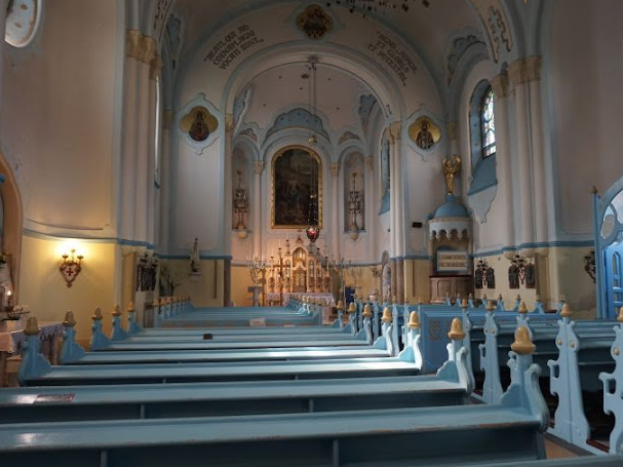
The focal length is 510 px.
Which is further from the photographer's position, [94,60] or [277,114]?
[277,114]

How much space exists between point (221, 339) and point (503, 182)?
29.6 feet

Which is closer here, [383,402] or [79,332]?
[383,402]

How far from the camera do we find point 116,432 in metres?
2.27

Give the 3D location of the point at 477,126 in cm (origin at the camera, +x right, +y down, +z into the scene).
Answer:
(509, -327, 1572)

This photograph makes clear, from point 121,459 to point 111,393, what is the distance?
94 centimetres

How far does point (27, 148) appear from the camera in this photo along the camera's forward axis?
8390mm

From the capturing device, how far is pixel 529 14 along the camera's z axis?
11.7 metres

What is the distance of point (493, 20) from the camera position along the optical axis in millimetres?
12673

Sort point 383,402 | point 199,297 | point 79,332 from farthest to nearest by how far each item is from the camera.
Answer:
1. point 199,297
2. point 79,332
3. point 383,402

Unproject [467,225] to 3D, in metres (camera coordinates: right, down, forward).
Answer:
(4.66, -0.24, 15.33)

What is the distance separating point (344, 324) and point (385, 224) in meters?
13.6

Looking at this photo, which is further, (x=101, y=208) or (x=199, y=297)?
(x=199, y=297)

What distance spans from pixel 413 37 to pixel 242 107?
7.44 metres

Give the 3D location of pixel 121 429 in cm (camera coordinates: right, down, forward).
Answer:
(-85, 88, 232)

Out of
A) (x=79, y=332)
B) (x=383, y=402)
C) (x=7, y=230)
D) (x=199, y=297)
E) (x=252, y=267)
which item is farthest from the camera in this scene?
(x=252, y=267)

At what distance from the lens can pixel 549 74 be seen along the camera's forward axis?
37.7 feet

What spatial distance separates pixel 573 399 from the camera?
13.8ft

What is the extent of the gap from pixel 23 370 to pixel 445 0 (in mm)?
14602

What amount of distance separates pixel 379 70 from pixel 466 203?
5190mm

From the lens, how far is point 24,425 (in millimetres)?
2370

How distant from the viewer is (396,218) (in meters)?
17.2

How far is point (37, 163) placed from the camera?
8804mm
